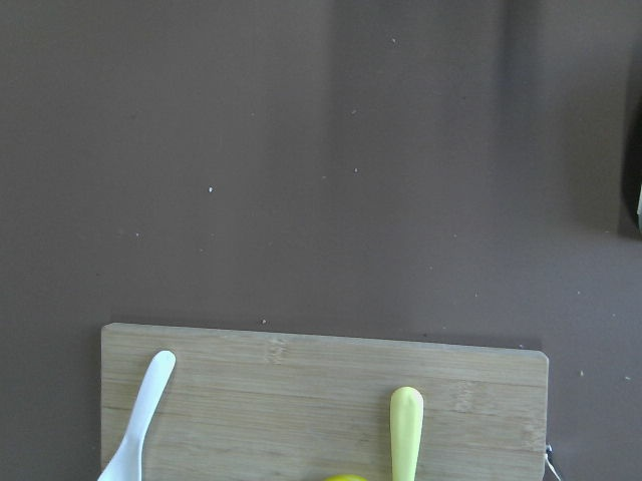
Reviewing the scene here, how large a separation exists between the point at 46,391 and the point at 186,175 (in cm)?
22.0

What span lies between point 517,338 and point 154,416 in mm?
275

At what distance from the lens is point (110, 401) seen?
36.2 cm

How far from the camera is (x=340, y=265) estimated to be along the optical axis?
346 millimetres

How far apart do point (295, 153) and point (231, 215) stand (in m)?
0.069

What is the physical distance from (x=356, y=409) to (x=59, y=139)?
320mm

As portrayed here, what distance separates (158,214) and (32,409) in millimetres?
204

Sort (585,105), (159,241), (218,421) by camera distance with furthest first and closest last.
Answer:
1. (159,241)
2. (218,421)
3. (585,105)

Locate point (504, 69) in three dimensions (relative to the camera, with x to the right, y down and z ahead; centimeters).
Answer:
(12.6, -11.8, 32.1)

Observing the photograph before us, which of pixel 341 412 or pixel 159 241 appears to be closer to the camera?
pixel 341 412

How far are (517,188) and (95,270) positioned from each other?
33.2cm

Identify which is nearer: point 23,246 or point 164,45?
point 164,45

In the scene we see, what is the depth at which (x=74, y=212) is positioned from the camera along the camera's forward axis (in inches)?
15.08

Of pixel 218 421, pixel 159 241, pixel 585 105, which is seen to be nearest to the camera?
pixel 585 105

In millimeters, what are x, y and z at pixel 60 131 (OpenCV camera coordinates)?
(-216, -89, 383)

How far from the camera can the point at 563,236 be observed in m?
0.318

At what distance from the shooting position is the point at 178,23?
1.189ft

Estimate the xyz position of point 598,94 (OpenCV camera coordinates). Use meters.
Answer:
(0.186, -0.097, 0.311)

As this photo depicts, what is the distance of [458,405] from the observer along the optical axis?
31.7cm

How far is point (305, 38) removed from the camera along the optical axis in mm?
345

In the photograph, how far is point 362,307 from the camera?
343mm

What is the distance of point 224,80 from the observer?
35.7 cm

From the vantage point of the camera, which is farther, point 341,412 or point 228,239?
point 228,239
